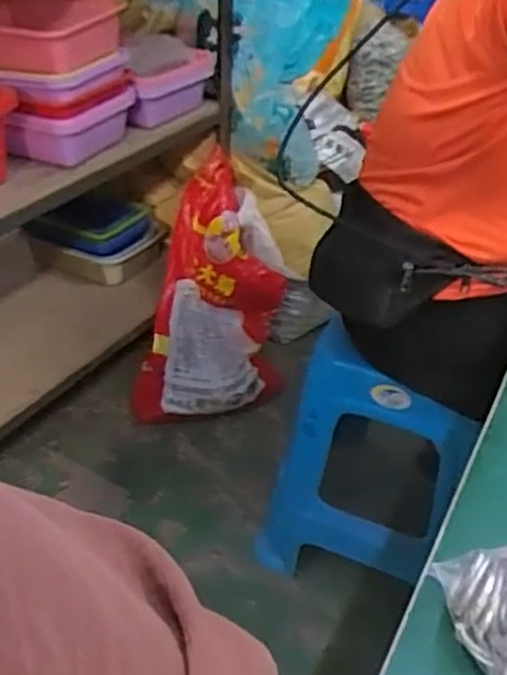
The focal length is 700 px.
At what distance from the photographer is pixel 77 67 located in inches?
44.67

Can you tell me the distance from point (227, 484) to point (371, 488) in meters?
0.320

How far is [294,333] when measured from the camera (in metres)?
1.755

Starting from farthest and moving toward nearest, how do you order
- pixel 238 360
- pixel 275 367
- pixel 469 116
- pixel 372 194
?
pixel 275 367, pixel 238 360, pixel 372 194, pixel 469 116

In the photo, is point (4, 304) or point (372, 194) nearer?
point (372, 194)

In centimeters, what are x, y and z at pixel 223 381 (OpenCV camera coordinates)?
(-6.5, 9.8, 154.4)

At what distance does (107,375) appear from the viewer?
1.597 m

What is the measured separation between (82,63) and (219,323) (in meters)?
0.655

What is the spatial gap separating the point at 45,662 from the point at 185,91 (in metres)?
1.285

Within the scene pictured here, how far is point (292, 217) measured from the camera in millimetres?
1606

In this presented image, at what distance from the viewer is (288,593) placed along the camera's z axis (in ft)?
4.061

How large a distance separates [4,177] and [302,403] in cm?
61.8

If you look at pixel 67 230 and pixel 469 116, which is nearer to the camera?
pixel 469 116

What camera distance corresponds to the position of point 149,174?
1.691 meters

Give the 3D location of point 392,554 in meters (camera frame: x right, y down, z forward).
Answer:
(0.221, 0.345, 1.092)

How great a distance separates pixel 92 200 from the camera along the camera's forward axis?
1.787 meters

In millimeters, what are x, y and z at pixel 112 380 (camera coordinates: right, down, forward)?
(-323, 98, 1596)

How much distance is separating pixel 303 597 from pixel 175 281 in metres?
0.732

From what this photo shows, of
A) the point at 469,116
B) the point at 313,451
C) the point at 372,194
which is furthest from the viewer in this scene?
the point at 313,451

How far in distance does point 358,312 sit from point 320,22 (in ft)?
3.163

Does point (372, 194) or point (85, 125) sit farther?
point (85, 125)

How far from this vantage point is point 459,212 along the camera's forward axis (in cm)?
81.8

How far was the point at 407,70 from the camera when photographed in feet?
2.680
